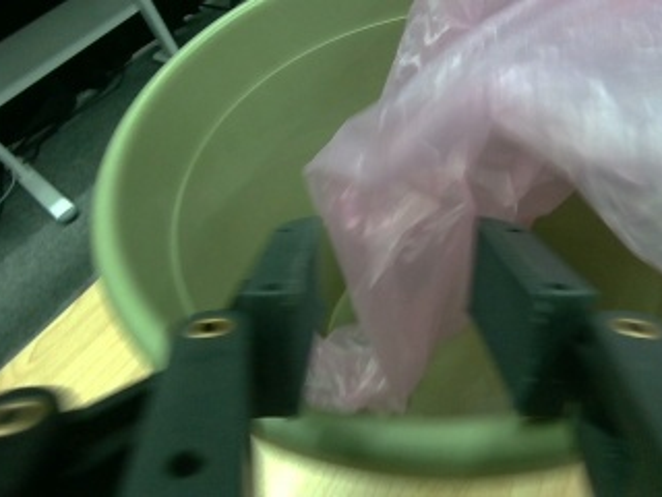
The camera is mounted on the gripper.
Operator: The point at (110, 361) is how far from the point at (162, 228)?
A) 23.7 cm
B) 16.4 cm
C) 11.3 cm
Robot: A
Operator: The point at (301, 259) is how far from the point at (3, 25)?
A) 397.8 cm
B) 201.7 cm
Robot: B
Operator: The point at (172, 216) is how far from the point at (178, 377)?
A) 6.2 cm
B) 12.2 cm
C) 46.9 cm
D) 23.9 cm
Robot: B
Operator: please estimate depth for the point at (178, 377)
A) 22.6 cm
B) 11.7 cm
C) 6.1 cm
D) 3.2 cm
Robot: C
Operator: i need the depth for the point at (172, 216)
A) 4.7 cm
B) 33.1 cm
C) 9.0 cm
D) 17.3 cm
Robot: D
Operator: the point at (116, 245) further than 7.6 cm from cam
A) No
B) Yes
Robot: B
